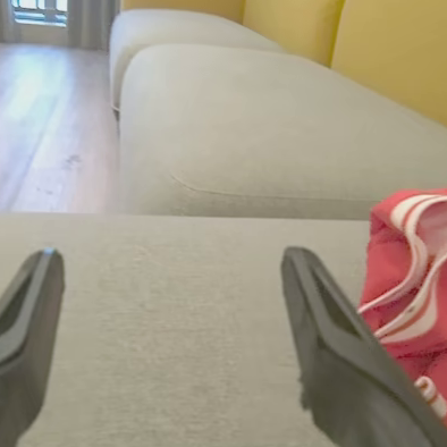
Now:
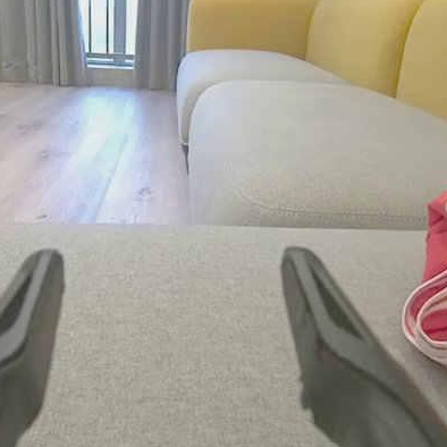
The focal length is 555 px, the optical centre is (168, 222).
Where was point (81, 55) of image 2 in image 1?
[8, 8]
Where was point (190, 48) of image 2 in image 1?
[123, 6]
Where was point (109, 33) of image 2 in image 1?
out of view
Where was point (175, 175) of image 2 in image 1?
[106, 141]
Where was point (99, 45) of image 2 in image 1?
out of view
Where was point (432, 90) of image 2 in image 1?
[368, 61]
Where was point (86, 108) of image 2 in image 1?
[13, 67]
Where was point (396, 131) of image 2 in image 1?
[332, 105]
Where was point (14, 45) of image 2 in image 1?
out of view
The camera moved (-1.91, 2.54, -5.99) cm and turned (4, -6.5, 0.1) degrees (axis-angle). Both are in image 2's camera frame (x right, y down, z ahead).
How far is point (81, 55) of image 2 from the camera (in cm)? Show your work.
Match in image 1: (8, 8)
Lens distortion: small
With the camera's turn undone = (8, 8) rotated by (-4, 6.5, -0.1) degrees = (77, 56)
Disparity in x = 77 - 81 = -4 px, too small to triangulate
Depth: about 376.6 cm
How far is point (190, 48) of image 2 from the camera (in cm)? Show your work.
Match in image 1: (123, 6)
Lens distortion: small
With the camera's turn undone = (123, 6) rotated by (-4, 6.5, -0.1) degrees = (186, 50)
Disparity in x = 186 - 190 = -4 px, too small to triangulate
Depth: about 292.7 cm
